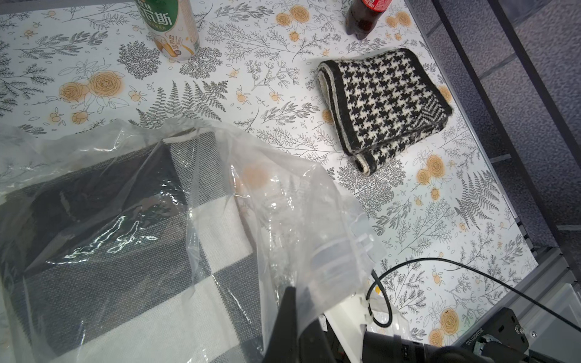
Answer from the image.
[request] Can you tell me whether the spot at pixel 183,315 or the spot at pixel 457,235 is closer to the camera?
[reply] the spot at pixel 183,315
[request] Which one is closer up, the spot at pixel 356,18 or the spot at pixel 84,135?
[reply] the spot at pixel 84,135
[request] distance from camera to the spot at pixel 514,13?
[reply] 16.0 inches
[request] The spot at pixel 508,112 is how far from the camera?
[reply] 18.0 inches
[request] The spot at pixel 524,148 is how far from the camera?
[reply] 17.8 inches
